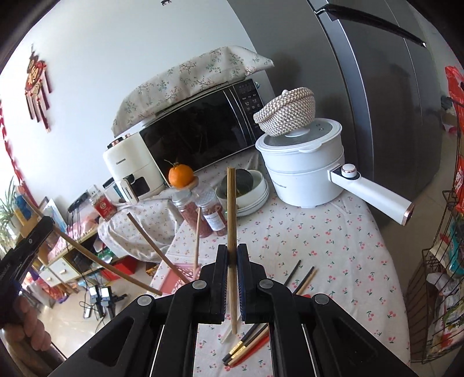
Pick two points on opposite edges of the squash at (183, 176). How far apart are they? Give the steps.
Actual size ≈ 8.3 cm
Edges: (168, 173), (193, 179)
Size in the image = √((193 - 168)² + (179 - 173)²) = 26 px
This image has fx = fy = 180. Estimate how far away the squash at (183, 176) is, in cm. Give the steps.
Distance from the camera = focal length · actual size / size in the image = 180 · 8.3 / 26 = 57.5 cm
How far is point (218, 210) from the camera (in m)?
0.460
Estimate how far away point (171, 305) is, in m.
0.062
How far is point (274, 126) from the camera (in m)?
0.385
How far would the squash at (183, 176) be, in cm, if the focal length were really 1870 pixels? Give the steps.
Distance from the camera = focal length · actual size / size in the image = 1870 · 8.3 / 26 = 597.0 cm
